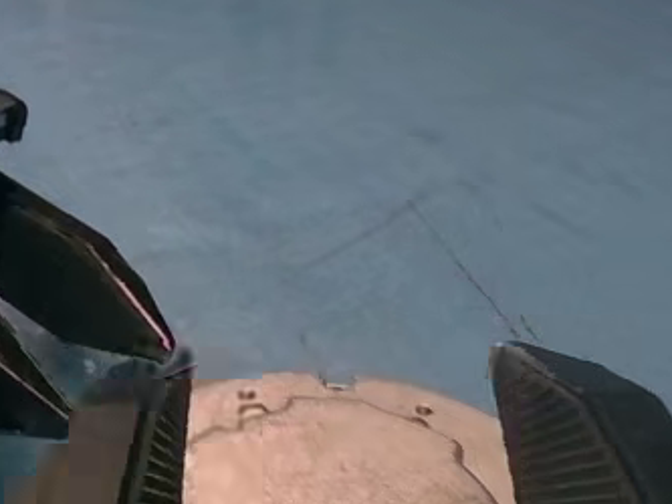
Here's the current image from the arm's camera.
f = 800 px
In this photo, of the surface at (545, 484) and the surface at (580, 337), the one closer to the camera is the surface at (545, 484).
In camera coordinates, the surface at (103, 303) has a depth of 17 centimeters.
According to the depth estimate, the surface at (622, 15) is 45 centimeters from the camera.
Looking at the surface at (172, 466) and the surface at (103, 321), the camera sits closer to the surface at (172, 466).
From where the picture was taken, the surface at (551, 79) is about 37 centimeters away.
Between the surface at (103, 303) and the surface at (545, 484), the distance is 11 centimeters.
